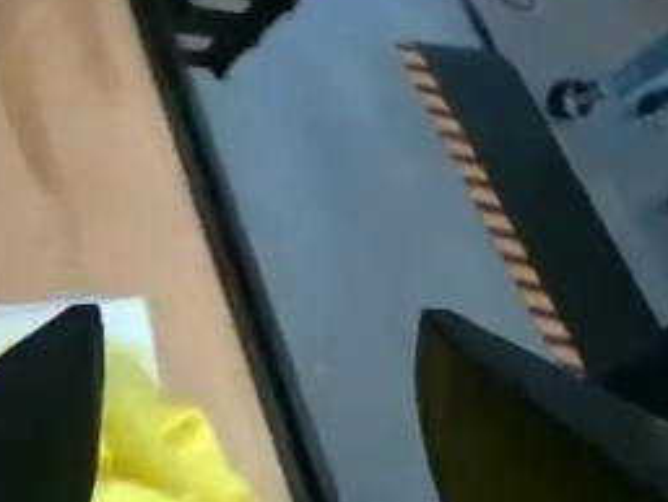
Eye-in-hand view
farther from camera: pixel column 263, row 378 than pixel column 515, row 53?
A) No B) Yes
A
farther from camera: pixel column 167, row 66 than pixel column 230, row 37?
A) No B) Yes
A
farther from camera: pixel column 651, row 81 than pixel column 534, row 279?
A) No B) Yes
B
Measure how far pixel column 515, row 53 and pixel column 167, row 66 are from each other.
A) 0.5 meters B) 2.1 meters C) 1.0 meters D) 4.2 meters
B
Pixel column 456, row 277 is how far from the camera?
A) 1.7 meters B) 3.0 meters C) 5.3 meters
A
